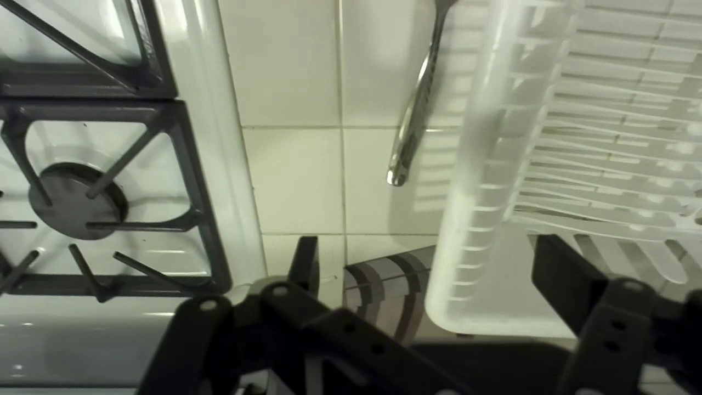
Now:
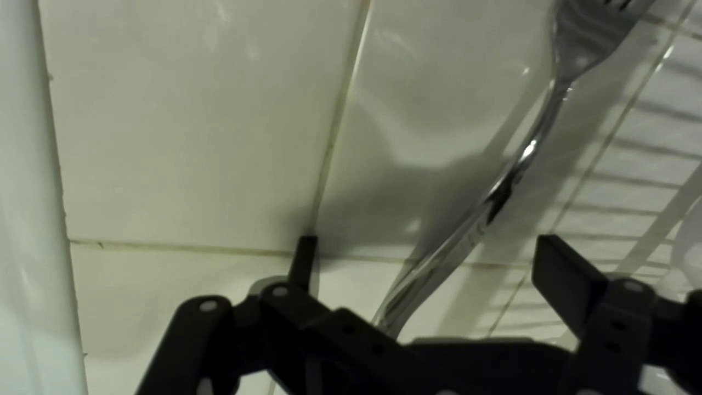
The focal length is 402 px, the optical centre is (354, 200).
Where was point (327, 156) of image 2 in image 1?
[339, 71]
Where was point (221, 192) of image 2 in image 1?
[297, 96]
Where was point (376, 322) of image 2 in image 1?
[391, 167]
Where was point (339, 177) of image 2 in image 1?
[347, 81]
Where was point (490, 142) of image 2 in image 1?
[420, 51]
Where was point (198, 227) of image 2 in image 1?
[290, 115]
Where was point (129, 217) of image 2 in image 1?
[262, 113]
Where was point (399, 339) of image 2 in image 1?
[410, 181]
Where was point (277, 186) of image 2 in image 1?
[320, 90]
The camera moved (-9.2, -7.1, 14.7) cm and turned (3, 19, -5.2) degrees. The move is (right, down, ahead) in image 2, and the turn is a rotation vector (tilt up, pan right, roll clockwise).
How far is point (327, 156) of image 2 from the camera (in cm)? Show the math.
Same point in image 1: (339, 71)
Lens distortion: small
Corrected for the turn = (339, 71) rotated by (-3, -19, 5.2) degrees = (212, 79)
Shift in x = 212 - 327 = -115 px
Pixels from centre = 212 - 354 = -142 px
Depth = (focal length × move right - pixels from centre × move ahead) / shift = (402 × (-9.2) - (-142) × 14.7) / (-115) = (-3698.4 - (-2087.4)) / (-115) = -1611 / (-115) = 14.0 cm
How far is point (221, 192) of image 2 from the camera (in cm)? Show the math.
Same point in image 1: (297, 96)
Lens distortion: small
Corrected for the turn = (297, 96) rotated by (-3, -19, 5.2) degrees = (161, 97)
Shift in y = 97 - 192 = -95 px
Pixels from centre = 97 - 200 = -103 px
Depth = (focal length × move down - pixels from centre × move ahead) / shift = (402 × (-7.1) - (-103) × 14.7) / (-95) = (-2854.2 - (-1514.1)) / (-95) = -1340.1 / (-95) = 14.1 cm
